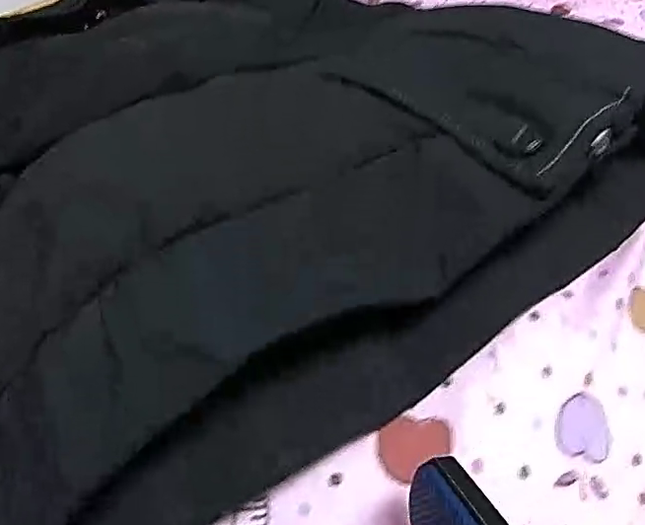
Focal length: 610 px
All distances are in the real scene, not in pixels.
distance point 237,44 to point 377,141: 281 mm
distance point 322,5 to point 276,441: 487 mm
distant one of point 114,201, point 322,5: Point 322,5
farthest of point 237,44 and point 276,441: Point 237,44
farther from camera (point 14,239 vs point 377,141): Point 377,141
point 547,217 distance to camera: 194 mm
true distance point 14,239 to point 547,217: 169 mm
